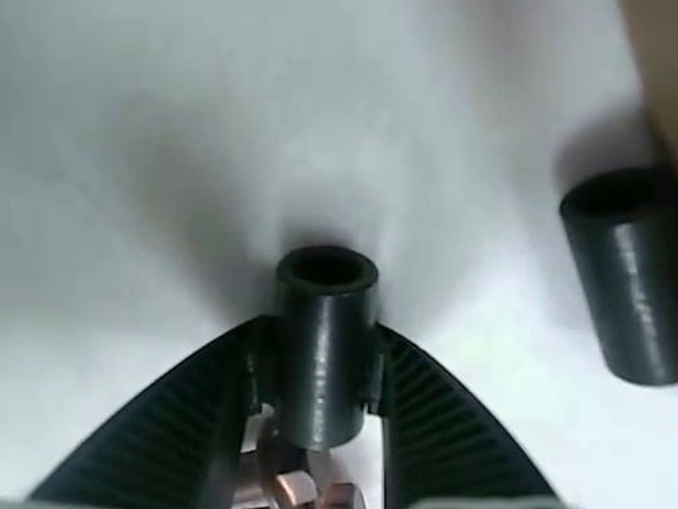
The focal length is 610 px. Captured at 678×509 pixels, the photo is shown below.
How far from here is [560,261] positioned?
14.5 cm

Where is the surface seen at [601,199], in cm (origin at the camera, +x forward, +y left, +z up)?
(13.5, -5.8, 1.2)

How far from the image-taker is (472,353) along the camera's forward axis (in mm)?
158

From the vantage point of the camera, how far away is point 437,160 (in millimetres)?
133

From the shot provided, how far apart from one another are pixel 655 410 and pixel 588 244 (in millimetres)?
63

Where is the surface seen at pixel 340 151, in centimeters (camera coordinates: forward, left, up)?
(13.2, 0.0, 2.3)

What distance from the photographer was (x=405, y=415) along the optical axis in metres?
0.103

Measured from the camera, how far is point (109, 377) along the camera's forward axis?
163mm

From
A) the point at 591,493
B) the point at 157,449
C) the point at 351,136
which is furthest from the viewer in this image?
the point at 591,493

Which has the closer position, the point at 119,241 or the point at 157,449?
the point at 157,449

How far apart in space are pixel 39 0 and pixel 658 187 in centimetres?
13.3

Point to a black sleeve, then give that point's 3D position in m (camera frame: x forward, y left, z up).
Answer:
(326,321), at (0.120, 0.002, -0.013)

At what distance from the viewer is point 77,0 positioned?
4.70 inches

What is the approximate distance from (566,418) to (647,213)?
0.222 ft

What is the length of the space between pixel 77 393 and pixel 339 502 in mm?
78

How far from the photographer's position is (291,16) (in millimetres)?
120

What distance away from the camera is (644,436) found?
0.170 m

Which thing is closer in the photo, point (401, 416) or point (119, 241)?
point (401, 416)
